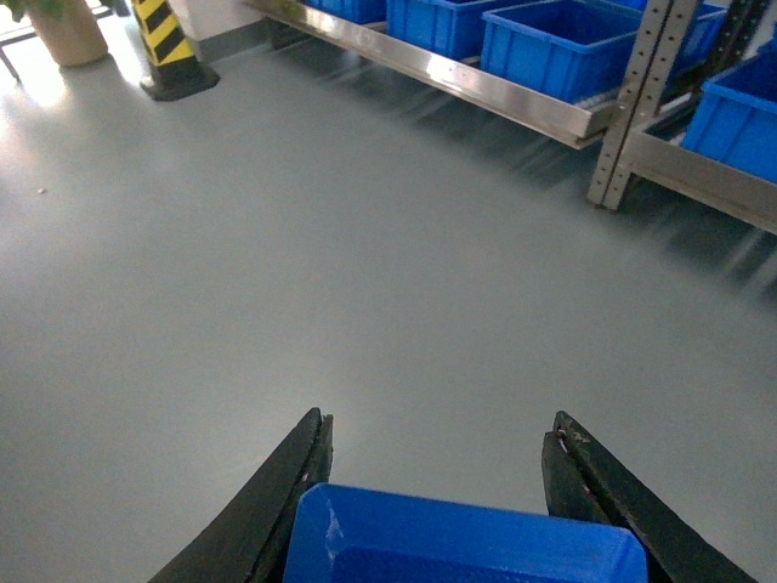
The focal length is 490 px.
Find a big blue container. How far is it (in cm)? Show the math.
Pixel: (355, 535)
Edge pixels: (293, 533), (630, 533)
Size in pixels = 630 - 293 = 337 px
Physical size ≈ 4.4 cm
Depth = focal length * physical size / size in pixels = 490 * 4.4 / 337 = 6.4 cm
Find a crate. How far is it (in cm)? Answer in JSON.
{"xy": [732, 130], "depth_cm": 110.0}
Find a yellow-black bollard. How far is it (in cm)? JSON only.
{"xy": [168, 61], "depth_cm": 220.1}
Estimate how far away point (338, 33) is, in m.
1.87
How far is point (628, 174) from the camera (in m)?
1.45
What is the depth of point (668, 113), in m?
1.32
